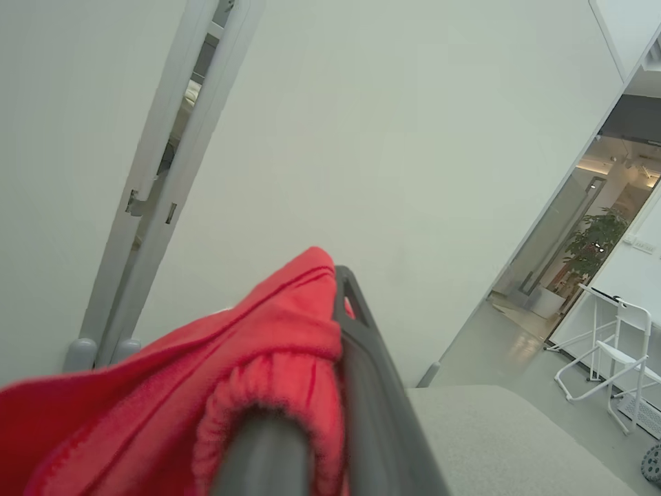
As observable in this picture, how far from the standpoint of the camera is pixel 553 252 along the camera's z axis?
3.968 meters

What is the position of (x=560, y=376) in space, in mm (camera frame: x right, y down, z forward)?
(1650, 918, 2394)

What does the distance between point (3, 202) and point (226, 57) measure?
13.79 inches

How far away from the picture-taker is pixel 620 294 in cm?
266.1

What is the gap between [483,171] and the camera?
2.580ft

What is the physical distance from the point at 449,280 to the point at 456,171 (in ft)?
0.969

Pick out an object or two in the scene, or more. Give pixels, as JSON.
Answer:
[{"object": "clothing", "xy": [186, 399]}, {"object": "seat", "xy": [494, 427]}]

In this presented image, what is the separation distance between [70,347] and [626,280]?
347.8 cm

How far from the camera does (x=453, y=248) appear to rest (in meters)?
0.856

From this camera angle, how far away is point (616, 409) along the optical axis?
7.063 feet

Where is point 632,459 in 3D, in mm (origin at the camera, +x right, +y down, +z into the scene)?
(1592, 1105, 1685)

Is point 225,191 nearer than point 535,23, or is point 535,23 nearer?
point 225,191

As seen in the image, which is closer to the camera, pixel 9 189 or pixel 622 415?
pixel 9 189

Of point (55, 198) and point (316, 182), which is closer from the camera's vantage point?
point (55, 198)

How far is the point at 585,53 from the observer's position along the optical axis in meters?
0.771

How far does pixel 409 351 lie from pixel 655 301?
2.576 meters

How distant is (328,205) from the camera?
0.655m

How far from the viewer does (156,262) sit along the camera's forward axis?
546 mm
